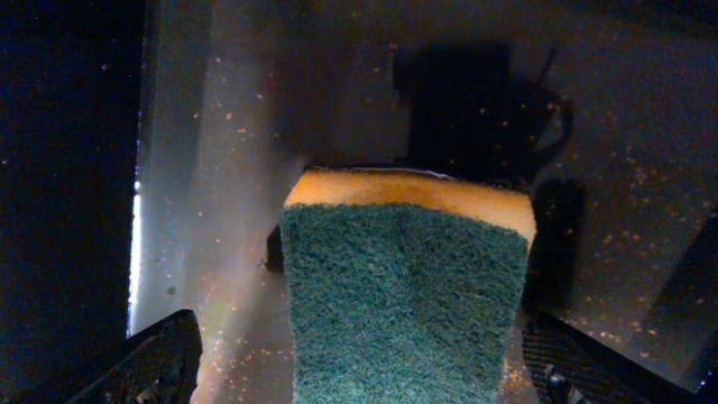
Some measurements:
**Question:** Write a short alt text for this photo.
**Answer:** Scouring sponge on a crumb-strewn surface

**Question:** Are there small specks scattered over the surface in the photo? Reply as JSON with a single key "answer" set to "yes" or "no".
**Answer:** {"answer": "yes"}

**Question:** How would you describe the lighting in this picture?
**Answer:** The scene is dim, with the middle lit and deep shadows around it.

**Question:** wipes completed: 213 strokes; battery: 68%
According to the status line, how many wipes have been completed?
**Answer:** 213 strokes

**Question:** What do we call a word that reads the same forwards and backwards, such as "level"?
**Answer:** A word that reads the same in both directions is called a palindrome.

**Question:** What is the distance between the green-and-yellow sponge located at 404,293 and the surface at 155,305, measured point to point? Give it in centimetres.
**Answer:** 9.4 cm

